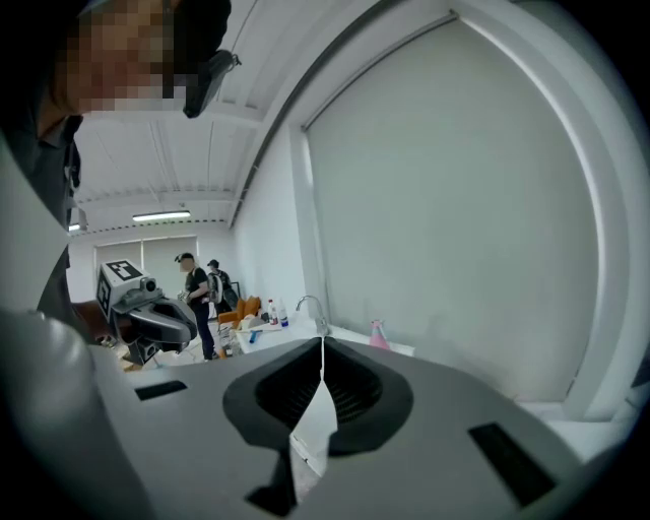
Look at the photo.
- Estimate the distance from the camera to the surface at [316, 200].
Options: 1.2 m | 0.8 m
- 1.2 m
- Camera distance of the surface at [203, 147]?
Options: 0.7 m | 1.4 m
- 1.4 m
- How far away does the surface at [253, 221] sit from the point where this was shot?
Options: 2.1 m | 5.1 m | 1.4 m | 3.3 m
- 2.1 m
